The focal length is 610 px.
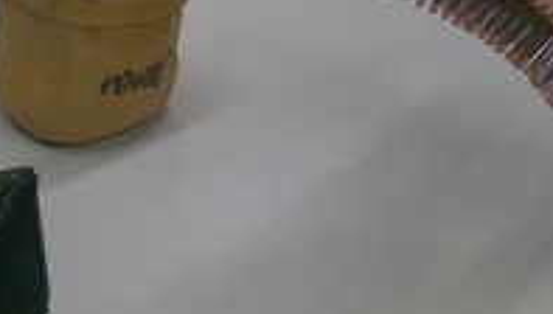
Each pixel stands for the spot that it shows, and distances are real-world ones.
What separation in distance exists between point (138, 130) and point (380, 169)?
123 mm

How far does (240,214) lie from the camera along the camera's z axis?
0.264 metres

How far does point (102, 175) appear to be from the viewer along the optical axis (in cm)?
26.1

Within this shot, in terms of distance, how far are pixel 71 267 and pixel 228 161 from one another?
95mm

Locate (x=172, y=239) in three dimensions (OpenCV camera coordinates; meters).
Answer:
(-0.041, 0.033, 0.243)

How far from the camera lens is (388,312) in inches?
9.52

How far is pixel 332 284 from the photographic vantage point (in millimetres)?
246

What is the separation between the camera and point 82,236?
232 millimetres

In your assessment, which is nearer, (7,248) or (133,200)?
(7,248)

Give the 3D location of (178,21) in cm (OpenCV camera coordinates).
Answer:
(-4.4, -6.0, 27.0)

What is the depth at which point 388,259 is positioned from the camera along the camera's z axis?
0.265 m

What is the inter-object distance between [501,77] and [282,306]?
0.283m

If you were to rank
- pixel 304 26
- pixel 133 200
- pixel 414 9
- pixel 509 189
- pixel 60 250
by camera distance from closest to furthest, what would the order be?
pixel 60 250, pixel 133 200, pixel 509 189, pixel 304 26, pixel 414 9

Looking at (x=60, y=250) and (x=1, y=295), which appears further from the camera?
(x=60, y=250)

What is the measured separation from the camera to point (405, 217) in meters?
0.291

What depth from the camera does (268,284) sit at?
0.237 m

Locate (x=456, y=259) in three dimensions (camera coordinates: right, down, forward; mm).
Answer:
(81, 46, 276)

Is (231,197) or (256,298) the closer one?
(256,298)

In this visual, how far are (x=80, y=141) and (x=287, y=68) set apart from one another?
0.491ft

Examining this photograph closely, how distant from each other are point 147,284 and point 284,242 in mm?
62

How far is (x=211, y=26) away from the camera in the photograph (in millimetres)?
392

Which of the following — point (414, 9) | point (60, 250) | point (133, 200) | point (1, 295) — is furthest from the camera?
point (414, 9)

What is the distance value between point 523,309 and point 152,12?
0.201 m
